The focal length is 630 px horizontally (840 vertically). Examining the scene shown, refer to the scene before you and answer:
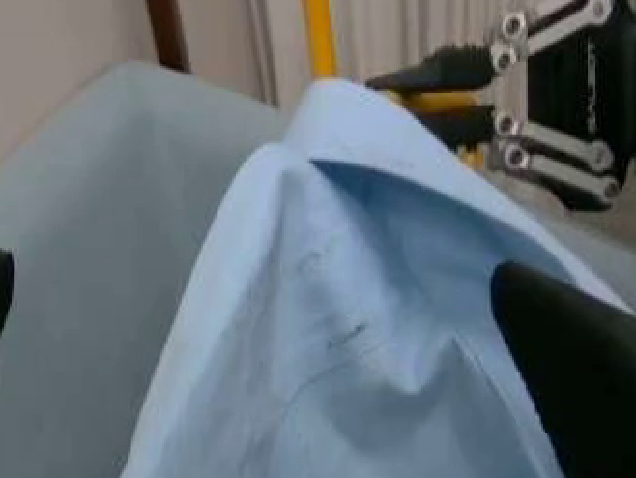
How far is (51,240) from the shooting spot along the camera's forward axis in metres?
0.64

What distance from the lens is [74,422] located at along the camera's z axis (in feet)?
2.18

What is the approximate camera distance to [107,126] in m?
0.75

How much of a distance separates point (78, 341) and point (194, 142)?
10.22 inches

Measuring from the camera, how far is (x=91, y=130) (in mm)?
733

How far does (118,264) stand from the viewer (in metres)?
0.74

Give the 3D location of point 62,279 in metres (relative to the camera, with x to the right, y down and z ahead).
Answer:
(-0.279, 0.033, 0.651)

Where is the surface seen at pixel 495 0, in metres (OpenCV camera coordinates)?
(0.306, -0.314, 1.204)

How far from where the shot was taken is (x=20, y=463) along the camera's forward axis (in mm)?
586

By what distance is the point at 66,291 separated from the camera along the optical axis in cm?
65.3

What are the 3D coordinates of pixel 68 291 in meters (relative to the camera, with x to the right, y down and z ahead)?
(-0.275, 0.043, 0.657)

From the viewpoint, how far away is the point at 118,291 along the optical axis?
0.74m

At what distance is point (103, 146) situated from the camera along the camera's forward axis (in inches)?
29.13
